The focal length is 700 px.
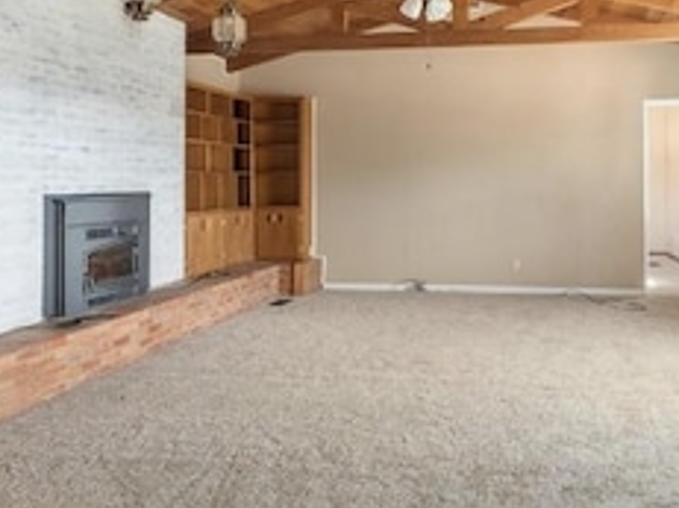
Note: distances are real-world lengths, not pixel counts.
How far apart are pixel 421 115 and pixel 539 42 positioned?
1.99m

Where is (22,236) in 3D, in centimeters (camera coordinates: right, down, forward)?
(-206, -17, 503)

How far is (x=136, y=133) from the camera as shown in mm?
6218

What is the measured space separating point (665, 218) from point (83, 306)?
8.71 meters

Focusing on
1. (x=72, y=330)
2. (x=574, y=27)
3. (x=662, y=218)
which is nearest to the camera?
(x=72, y=330)

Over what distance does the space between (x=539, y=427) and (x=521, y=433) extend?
0.44 ft

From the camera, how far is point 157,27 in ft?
21.0

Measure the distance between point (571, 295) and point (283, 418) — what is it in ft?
14.7

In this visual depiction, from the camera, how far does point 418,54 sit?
783cm

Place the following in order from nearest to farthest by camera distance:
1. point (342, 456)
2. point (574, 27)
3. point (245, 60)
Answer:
1. point (342, 456)
2. point (574, 27)
3. point (245, 60)

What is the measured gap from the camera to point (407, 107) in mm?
7975

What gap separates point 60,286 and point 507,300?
4.21 m

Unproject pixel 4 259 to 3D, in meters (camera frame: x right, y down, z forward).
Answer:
(-2.11, -0.02, 4.90)

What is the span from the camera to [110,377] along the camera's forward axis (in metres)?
4.99

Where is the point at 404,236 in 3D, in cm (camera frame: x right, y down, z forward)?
(81, -26, 816)

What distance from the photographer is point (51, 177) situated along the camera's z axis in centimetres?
529

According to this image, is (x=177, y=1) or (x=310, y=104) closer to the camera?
(x=177, y=1)

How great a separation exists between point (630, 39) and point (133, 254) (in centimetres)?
466

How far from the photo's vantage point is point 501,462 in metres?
3.34

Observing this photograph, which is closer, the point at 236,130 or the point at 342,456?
the point at 342,456

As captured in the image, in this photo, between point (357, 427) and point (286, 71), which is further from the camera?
point (286, 71)

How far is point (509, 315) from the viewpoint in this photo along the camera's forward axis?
6.57 metres

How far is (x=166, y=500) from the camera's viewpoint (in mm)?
3153
